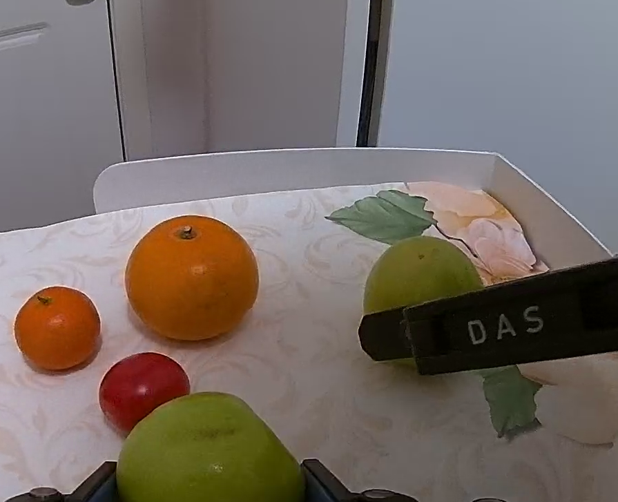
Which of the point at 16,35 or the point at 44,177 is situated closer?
the point at 16,35

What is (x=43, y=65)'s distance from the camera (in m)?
0.966

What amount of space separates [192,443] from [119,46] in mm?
1088

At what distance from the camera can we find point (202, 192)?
0.307m

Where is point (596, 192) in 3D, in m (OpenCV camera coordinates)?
(0.330, -0.082, 0.521)

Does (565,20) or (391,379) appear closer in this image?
(391,379)

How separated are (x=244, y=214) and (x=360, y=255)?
7.3 centimetres

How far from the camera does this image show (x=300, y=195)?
0.325 metres

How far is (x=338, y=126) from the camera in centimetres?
39.9

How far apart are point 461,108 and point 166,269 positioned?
31.2 centimetres

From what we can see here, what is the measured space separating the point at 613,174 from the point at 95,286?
1.793 ft

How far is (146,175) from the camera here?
0.952ft

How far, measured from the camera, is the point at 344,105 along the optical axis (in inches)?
15.29

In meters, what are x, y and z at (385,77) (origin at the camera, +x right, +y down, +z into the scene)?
(0.062, -0.135, 0.381)

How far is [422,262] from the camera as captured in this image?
0.665 ft

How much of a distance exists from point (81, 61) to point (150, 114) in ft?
0.676

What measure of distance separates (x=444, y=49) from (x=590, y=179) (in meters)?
0.250

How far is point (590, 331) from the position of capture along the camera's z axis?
10.2 centimetres

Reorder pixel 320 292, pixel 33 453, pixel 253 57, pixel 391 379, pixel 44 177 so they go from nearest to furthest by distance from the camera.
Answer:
1. pixel 33 453
2. pixel 391 379
3. pixel 320 292
4. pixel 253 57
5. pixel 44 177

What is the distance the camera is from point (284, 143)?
0.552 meters

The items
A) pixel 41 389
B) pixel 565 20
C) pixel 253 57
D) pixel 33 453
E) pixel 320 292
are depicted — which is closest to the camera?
pixel 33 453

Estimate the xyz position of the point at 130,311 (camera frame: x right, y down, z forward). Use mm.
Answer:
(-84, 27, 231)
